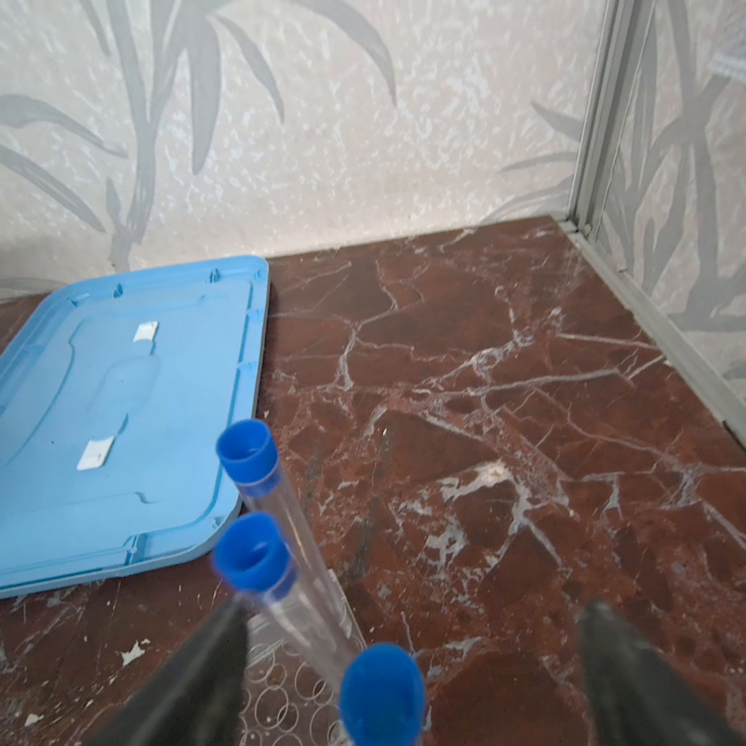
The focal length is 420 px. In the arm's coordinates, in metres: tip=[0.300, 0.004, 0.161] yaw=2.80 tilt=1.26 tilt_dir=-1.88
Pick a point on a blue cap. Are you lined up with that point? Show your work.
Blue cap: at (268, 573)
Spot straight below the gripper: (431, 732)
Offset right in the picture: about -0.029 m
Offset up in the picture: about 0.007 m
Picture right, in the arm's axes = (cos(yaw), sin(yaw)) = (cos(2.80), sin(2.80)) = (-0.942, 0.335)
Picture up, in the arm's axes = (-sin(yaw), cos(yaw)) = (-0.335, -0.942)
Move = offset right * picture right + offset up * picture up = -0.029 * (-0.942, 0.335) + 0.007 * (-0.335, -0.942) = (0.025, -0.016) m
Goal = tip + move = (0.300, 0.004) + (0.025, -0.016) = (0.325, -0.012) m
Length of the move = sqrt(0.025^2 + (-0.016)^2) = 0.030 m
Lined up (within 0.02 m)? 0.030 >= 0.02, so no
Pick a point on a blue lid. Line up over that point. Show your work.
Blue lid: at (247, 452)
Spot straight below the gripper: (431, 732)
Offset right in the picture: about -0.045 m
Offset up in the picture: about 0.041 m
Picture right, in the arm's axes = (cos(yaw), sin(yaw)) = (cos(2.80), sin(2.80)) = (-0.942, 0.335)
Picture up, in the arm's axes = (-sin(yaw), cos(yaw)) = (-0.335, -0.942)
Move = offset right * picture right + offset up * picture up = -0.045 * (-0.942, 0.335) + 0.041 * (-0.335, -0.942) = (0.029, -0.054) m
Goal = tip + move = (0.300, 0.004) + (0.029, -0.054) = (0.329, -0.050) m
Length of the move = sqrt(0.029^2 + (-0.054)^2) = 0.061 m
Already lined up (within 0.02 m)? 0.061 >= 0.02, so no
